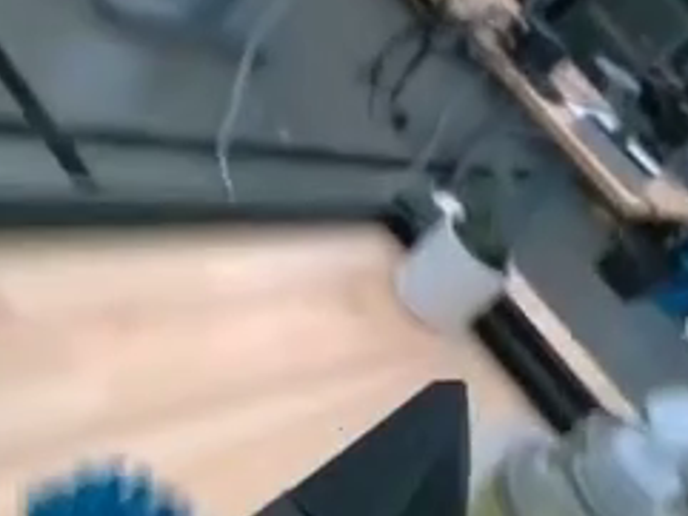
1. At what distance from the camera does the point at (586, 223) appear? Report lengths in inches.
138.6 in
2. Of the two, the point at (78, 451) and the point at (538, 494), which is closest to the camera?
The point at (538, 494)
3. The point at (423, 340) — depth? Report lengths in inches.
29.2 in
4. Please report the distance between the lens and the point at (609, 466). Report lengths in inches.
10.4 in
